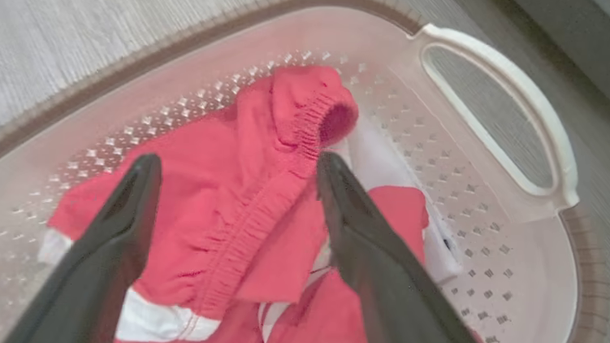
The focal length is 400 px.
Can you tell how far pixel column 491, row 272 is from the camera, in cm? Roughly 26.2 cm from the viewpoint.
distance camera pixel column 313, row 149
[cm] Maybe 22.2 cm.
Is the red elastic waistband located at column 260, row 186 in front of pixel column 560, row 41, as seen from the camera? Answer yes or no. Yes
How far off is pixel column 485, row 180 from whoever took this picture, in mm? About 248 mm.
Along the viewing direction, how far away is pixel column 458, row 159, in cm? It's about 25.7 cm away.
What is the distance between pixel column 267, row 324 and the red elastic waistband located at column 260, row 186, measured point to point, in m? 0.084 m or so.
